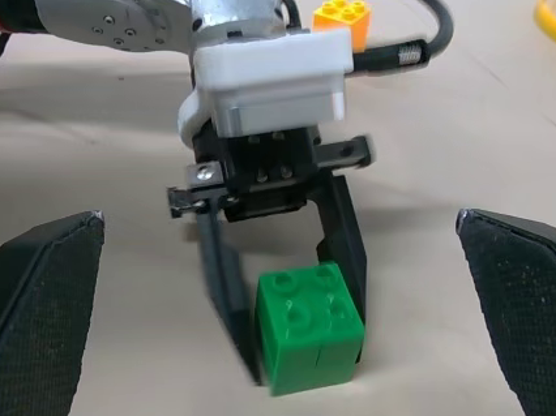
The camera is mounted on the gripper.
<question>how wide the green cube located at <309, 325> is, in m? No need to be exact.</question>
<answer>0.04 m</answer>
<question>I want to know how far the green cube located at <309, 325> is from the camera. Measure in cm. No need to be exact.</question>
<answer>18 cm</answer>
